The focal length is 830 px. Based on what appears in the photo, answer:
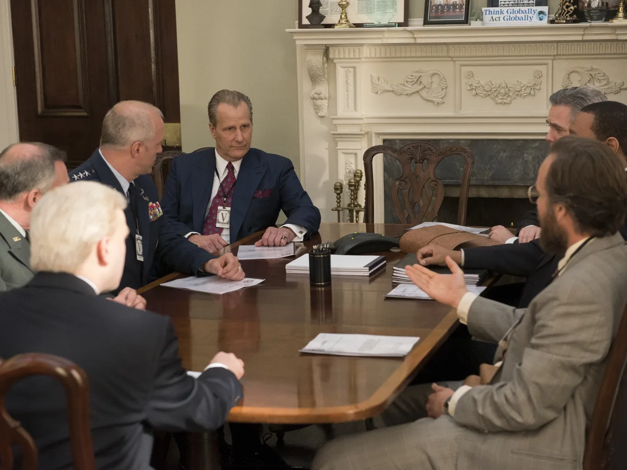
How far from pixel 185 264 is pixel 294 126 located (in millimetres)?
2480

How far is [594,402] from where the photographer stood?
171 centimetres

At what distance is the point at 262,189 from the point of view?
3723 mm

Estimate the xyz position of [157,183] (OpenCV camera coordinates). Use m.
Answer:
(-0.81, -0.27, 4.30)

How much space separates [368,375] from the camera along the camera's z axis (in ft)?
5.87

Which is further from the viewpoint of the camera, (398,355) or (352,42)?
(352,42)

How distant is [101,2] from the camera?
5319mm

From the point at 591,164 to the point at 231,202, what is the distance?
2.13m

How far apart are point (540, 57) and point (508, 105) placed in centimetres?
31

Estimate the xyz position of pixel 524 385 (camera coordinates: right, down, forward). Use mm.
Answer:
(427, 304, 1685)

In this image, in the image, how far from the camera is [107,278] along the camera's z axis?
1535mm

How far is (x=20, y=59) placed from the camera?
5.57 meters

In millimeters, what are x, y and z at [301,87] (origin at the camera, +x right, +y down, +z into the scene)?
(-73, -869, 4879)

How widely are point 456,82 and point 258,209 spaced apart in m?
1.59

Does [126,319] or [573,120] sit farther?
[573,120]

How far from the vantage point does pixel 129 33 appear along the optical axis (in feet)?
17.4

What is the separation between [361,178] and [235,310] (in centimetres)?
248

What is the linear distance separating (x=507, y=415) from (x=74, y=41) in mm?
4519

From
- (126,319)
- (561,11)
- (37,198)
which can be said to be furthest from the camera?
(561,11)

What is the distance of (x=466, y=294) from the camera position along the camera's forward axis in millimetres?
2118

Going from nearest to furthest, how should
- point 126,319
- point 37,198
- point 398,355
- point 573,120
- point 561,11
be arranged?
1. point 126,319
2. point 398,355
3. point 37,198
4. point 573,120
5. point 561,11

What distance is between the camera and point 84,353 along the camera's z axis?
4.52 ft

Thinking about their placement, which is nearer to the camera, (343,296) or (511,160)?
(343,296)
